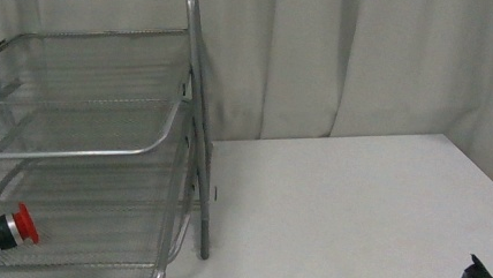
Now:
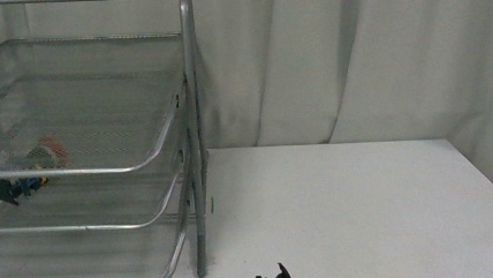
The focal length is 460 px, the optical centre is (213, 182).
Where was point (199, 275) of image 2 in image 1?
[203, 257]
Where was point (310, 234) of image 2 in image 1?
[309, 221]
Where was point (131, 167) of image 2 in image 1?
[140, 150]
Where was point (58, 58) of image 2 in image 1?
[69, 51]
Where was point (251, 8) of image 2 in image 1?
[255, 5]
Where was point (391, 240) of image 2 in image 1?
[386, 227]
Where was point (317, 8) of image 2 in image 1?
[318, 5]
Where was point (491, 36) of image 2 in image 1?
[486, 33]
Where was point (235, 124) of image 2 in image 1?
[238, 117]
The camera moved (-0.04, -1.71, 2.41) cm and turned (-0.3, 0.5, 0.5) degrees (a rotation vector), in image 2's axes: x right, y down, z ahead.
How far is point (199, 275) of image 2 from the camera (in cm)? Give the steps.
Same point in image 1: (203, 257)
Lens distortion: small
With the camera's turn undone = (203, 257) rotated by (0.3, -0.5, -0.5) degrees = (200, 255)
Shift in y = 255 - 275 = -20 px
Pixels from centre = 255 - 182 = 73 px
Depth = (focal length * move down - pixels from centre * move ahead) / shift = (460 * (-1.71) - 73 * 2.41) / (-20) = (-786.6 - 175.93) / (-20) = -962.53 / (-20) = 48.1 cm
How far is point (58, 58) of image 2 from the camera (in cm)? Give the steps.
Same point in image 1: (69, 51)
Lens distortion: small
With the camera's turn undone = (69, 51) rotated by (0.3, -0.5, -0.5) degrees = (63, 49)
Shift in y = 49 - 58 = -9 px, too small to triangulate
Estimated depth ≈ 60.7 cm
